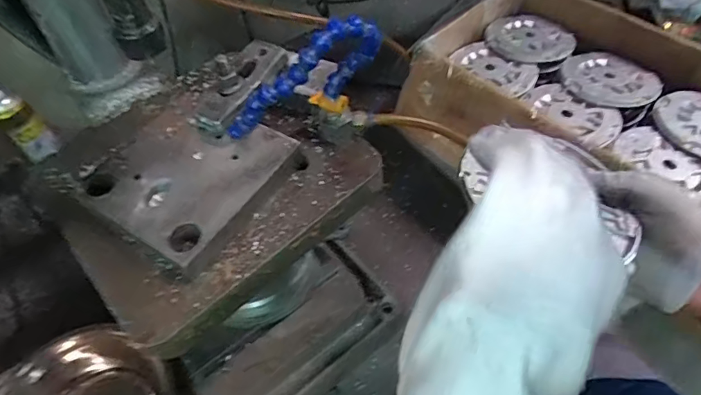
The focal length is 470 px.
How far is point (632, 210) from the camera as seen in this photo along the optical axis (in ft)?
1.166

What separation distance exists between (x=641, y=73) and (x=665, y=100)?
0.068 metres

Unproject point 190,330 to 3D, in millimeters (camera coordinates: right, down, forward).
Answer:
(-127, 105, 374)

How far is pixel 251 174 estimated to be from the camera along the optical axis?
1.377 feet

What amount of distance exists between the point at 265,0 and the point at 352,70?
85.8 cm

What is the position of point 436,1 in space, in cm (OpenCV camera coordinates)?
(18.7, -42.9, 103.3)

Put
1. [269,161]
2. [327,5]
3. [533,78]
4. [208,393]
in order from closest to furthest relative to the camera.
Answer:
[269,161] → [208,393] → [533,78] → [327,5]

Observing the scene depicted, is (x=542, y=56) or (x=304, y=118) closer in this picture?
(x=304, y=118)

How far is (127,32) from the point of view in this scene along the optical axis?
32.5 centimetres

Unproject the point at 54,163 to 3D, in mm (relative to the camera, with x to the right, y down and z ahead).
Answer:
(-303, -34, 484)

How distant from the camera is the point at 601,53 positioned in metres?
0.716

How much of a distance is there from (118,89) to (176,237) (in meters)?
0.256

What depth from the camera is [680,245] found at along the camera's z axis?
342 mm

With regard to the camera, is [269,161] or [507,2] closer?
[269,161]

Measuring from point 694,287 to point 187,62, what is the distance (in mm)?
1036

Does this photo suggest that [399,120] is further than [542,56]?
No

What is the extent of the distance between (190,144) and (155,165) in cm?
3.7

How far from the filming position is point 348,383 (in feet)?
2.041

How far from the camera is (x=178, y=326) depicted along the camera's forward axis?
14.51 inches

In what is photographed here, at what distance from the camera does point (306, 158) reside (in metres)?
0.455

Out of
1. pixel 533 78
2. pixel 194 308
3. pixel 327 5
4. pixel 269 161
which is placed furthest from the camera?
pixel 327 5

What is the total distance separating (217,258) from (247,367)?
25.4cm

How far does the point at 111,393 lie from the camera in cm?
64.3
